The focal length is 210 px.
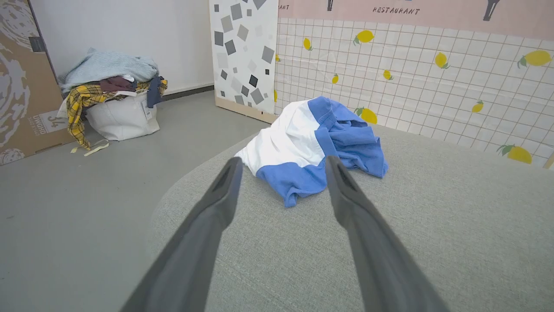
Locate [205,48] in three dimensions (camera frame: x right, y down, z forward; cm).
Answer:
(-59.7, -86.0, 179.7)

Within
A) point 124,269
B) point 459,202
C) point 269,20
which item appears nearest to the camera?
point 459,202

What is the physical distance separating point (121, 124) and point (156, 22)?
823mm

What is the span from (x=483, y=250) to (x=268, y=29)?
122.7 centimetres

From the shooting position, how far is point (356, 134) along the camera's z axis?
0.330 metres

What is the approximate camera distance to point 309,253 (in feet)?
0.777

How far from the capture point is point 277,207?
0.293 m

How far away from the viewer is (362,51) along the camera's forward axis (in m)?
0.943

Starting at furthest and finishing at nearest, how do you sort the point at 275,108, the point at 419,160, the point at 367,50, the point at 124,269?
1. the point at 275,108
2. the point at 367,50
3. the point at 124,269
4. the point at 419,160

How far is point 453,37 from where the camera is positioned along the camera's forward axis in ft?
2.465

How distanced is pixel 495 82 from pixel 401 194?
0.813 m

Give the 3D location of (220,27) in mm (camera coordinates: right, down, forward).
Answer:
(-346, -766, 1318)

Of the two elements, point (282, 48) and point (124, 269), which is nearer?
point (124, 269)

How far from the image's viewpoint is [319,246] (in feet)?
0.797

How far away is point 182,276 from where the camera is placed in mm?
57

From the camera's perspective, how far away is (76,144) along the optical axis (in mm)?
1108

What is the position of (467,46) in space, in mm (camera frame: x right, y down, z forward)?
(704, -375, 738)

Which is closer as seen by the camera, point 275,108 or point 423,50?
point 423,50

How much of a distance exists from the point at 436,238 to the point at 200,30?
1.985 meters

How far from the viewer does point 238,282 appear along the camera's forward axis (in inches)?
8.52

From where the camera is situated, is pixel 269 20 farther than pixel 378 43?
Yes

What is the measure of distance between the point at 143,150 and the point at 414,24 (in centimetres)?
136.3

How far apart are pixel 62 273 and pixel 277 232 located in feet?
2.270
